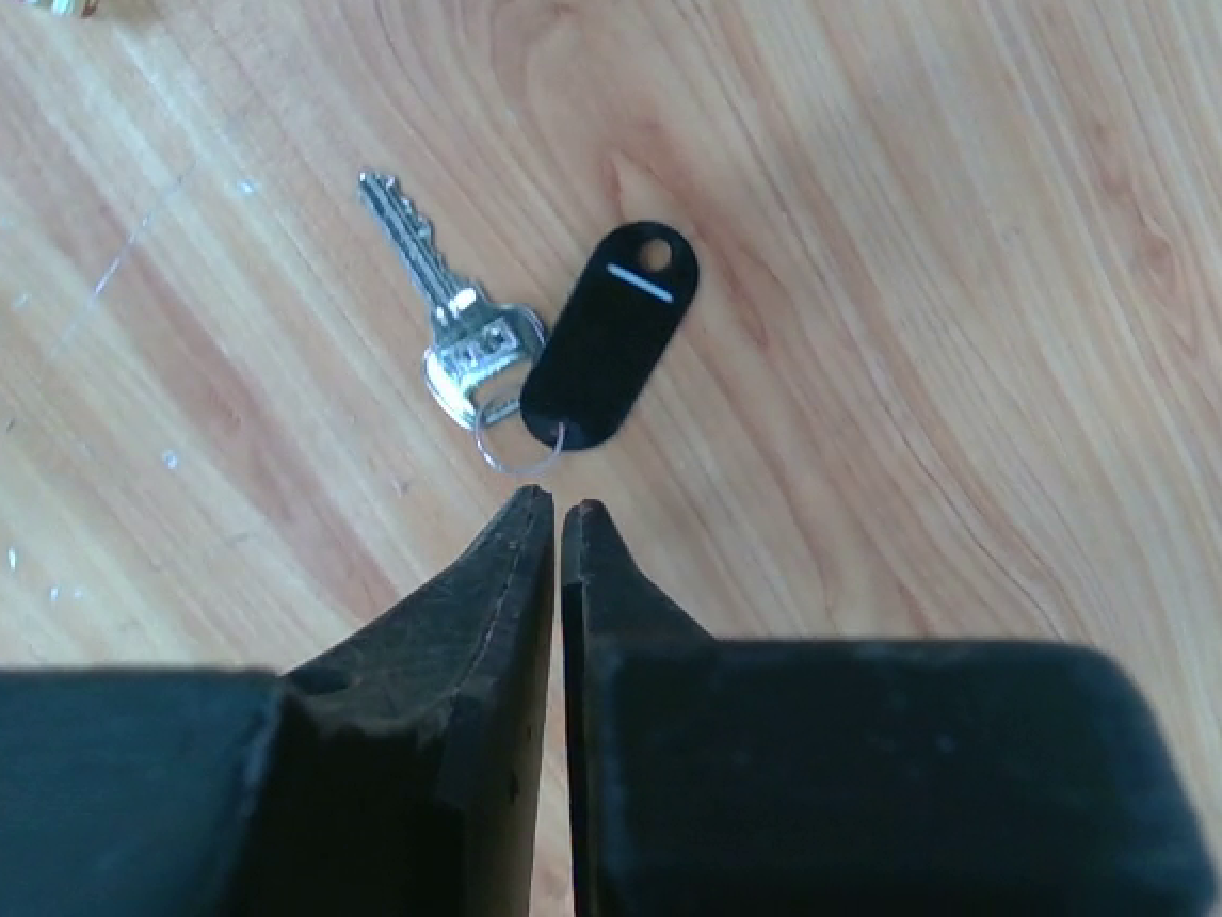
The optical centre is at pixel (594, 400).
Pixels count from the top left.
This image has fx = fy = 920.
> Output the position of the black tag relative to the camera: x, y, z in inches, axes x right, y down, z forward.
(0.3, -0.9, 6.9)
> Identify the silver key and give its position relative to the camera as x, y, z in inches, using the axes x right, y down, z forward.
(-0.8, -0.5, 7.0)
